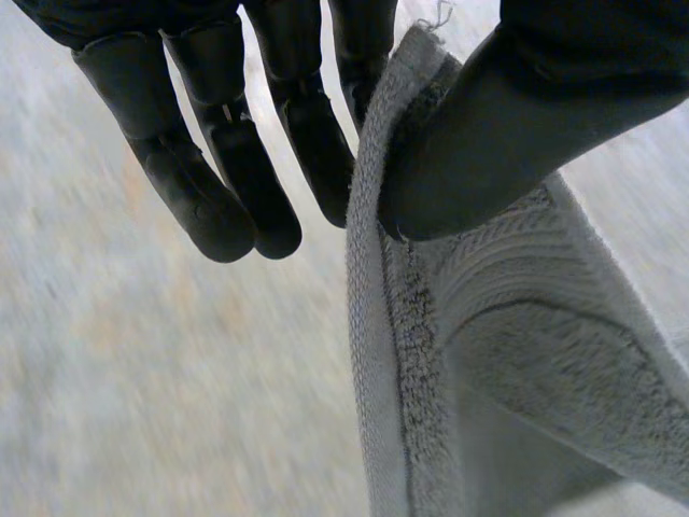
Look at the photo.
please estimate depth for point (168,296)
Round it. Looks like 0.51 m.
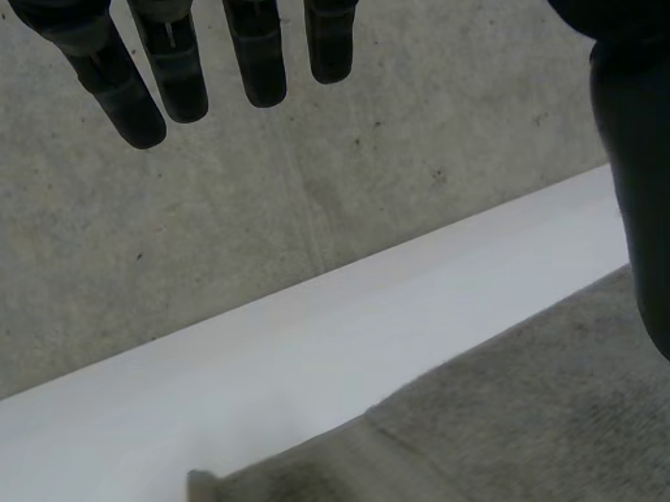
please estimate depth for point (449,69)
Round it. Looks like 0.73 m.
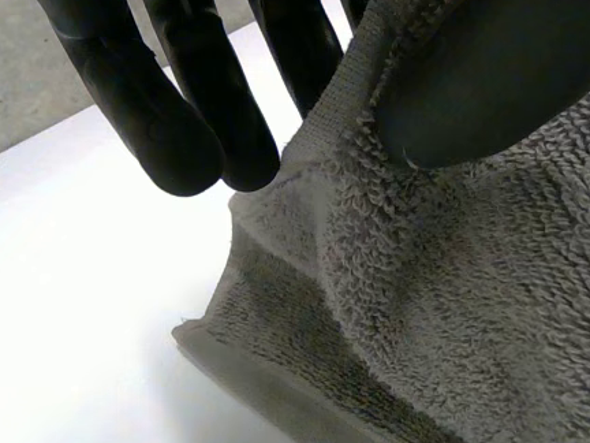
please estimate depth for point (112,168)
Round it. Looks like 0.48 m.
